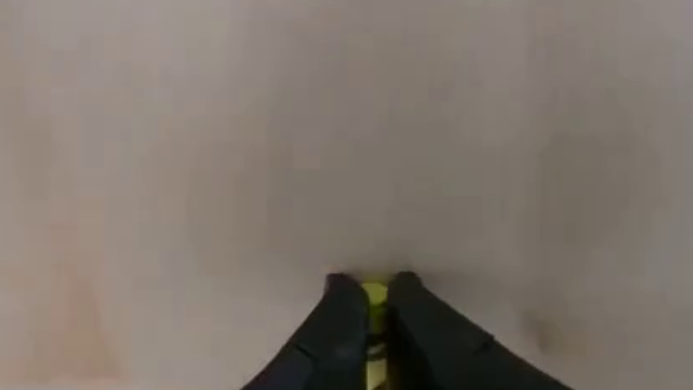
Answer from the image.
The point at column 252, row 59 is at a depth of 94 mm.
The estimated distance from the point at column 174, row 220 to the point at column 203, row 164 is 13 mm.
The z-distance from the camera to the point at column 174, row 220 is 103 mm.
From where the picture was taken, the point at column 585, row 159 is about 103 mm away.
